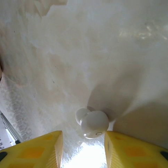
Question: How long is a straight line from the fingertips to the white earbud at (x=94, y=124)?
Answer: 16 millimetres

